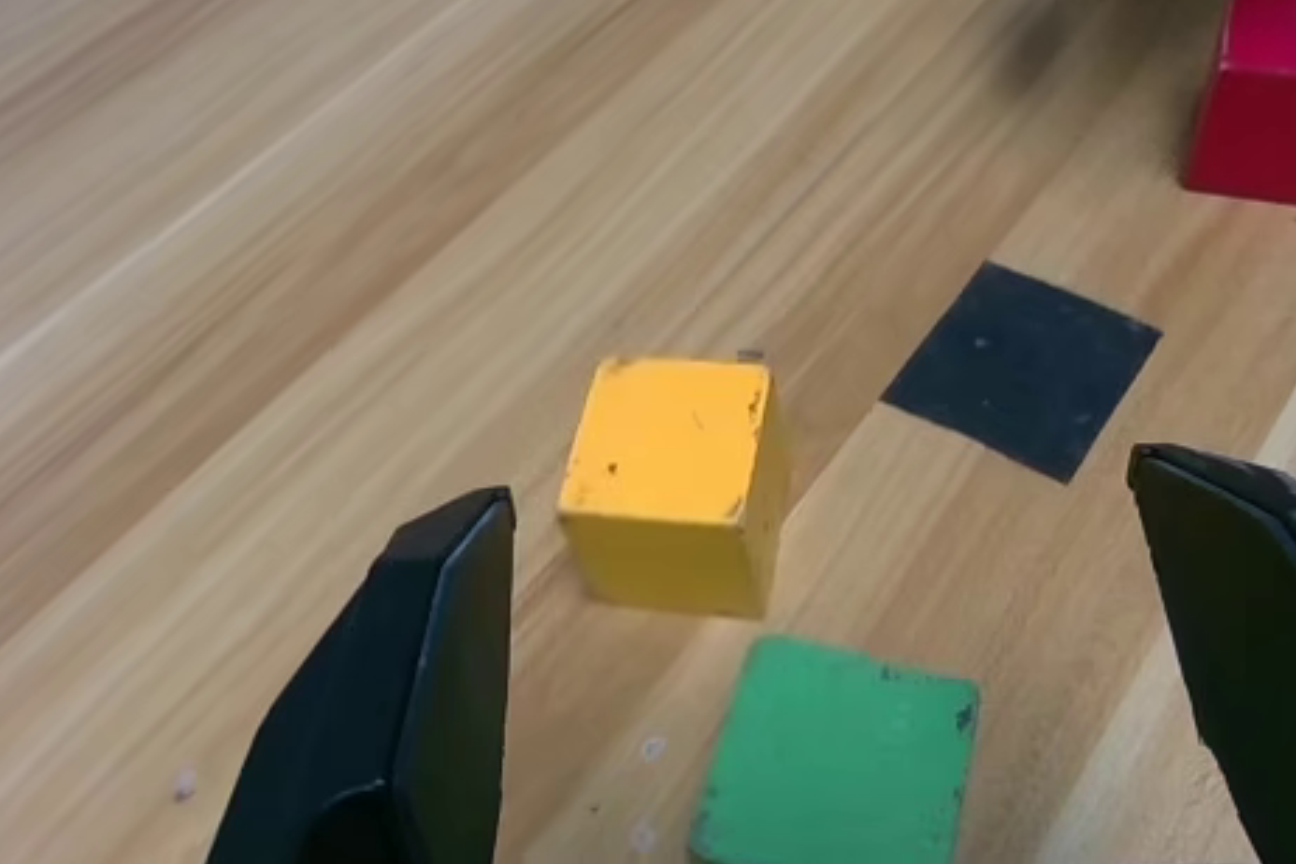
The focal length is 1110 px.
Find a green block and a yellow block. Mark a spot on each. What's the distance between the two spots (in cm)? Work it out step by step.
Green block: at (837, 764), depth ≈ 17.5 cm
Yellow block: at (674, 483), depth ≈ 21.2 cm
Offset across the image ≈ 5.1 cm
Depth offset = 21.2 - 17.5 = 3.7 cm
Total distance = sqrt(offset across the image^2 + depth offset^2) = sqrt(5.1^2 + 3.7^2) = 6.3 cm
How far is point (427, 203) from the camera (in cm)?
32.2
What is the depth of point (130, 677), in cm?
23.8
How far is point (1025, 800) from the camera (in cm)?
20.4
